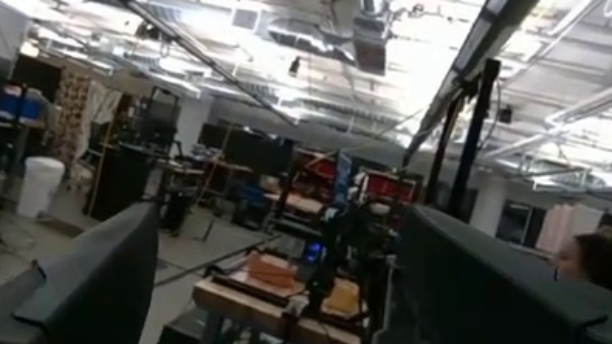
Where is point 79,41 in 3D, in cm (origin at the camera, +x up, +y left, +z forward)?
(162.0, 280.1, 582.6)

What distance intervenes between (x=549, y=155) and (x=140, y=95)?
468.8cm

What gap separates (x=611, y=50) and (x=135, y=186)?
494.4 centimetres

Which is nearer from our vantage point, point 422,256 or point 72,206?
point 422,256

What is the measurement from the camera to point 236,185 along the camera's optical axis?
20.908 ft

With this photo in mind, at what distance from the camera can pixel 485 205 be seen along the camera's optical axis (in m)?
5.942

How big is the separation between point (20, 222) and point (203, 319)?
3.412 metres

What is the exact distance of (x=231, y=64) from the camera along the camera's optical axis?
613.1cm

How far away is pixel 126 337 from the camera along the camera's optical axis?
3.30 inches

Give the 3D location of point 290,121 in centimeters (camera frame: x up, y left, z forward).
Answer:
(63.9, 21.4, 633.3)

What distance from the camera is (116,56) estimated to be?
5.968 meters

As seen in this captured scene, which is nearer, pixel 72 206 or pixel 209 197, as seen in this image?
pixel 72 206

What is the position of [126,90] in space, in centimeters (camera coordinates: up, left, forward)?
(99.1, 219.7, 586.0)

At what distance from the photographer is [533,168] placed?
5.819 metres

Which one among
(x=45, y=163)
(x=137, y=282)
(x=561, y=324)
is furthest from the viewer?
(x=45, y=163)

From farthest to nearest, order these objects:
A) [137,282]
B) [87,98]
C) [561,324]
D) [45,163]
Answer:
[87,98]
[45,163]
[137,282]
[561,324]

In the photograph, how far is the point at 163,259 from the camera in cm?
503.4

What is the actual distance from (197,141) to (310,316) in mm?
4739

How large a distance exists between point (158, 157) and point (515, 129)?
13.492ft

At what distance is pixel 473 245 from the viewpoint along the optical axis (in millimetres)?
89

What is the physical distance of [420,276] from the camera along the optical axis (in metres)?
0.103

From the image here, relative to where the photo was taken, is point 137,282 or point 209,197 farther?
point 209,197

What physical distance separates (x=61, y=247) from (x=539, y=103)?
5182 mm
